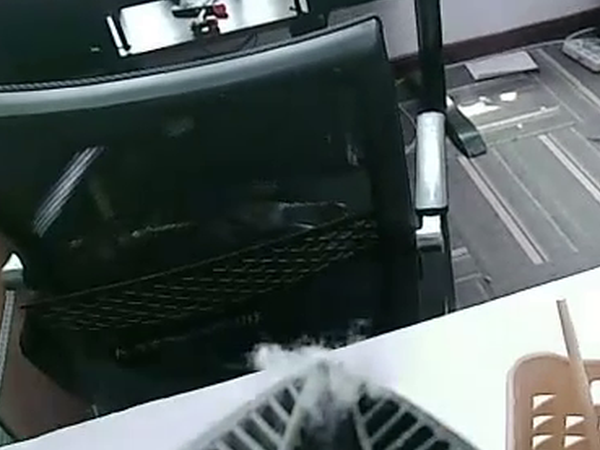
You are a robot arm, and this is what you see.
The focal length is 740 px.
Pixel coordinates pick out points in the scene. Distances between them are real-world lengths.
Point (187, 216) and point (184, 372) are 7.9 inches apart.
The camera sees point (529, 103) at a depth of 77.9 inches.
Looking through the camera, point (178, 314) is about 31.1 inches away.
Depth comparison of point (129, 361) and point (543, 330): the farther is point (129, 361).
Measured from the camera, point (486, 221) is 65.3 inches away.
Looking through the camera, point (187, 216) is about 28.4 inches away.
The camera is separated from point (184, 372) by 32.5 inches.
